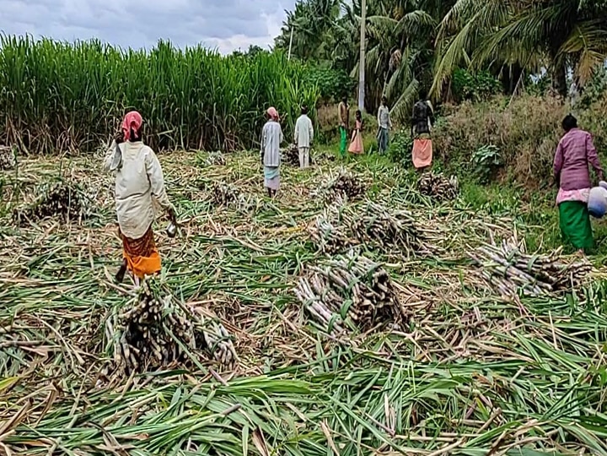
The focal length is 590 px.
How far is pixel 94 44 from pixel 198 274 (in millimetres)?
9296

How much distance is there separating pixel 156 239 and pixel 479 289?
9.34 ft

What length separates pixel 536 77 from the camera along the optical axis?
17.7 metres

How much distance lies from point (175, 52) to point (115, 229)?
763 centimetres

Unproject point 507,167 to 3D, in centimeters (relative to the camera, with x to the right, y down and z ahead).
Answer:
(293, -87, 844)

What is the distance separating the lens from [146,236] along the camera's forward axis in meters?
4.01

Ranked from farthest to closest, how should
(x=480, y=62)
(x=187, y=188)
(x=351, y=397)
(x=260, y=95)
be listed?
(x=260, y=95), (x=480, y=62), (x=187, y=188), (x=351, y=397)

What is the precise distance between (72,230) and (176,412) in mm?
3495

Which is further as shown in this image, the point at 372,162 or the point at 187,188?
the point at 372,162

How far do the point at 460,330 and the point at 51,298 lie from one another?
2596 millimetres

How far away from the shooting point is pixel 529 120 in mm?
8414

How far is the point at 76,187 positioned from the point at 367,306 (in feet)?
12.7

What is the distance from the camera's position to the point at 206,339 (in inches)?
122

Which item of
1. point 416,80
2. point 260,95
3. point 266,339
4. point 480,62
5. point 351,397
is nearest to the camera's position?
point 351,397

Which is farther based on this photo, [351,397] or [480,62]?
[480,62]

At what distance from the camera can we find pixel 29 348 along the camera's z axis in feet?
10.2

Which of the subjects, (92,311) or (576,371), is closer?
(576,371)

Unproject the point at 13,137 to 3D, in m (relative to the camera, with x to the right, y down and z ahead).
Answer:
(-5.23, -1.64, 10.61)

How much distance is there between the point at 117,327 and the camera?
3.08 meters

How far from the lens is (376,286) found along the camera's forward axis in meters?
3.58

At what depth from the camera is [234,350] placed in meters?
3.18

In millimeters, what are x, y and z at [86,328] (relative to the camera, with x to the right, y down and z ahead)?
(-1259, 584, 3408)

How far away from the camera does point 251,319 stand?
12.1ft
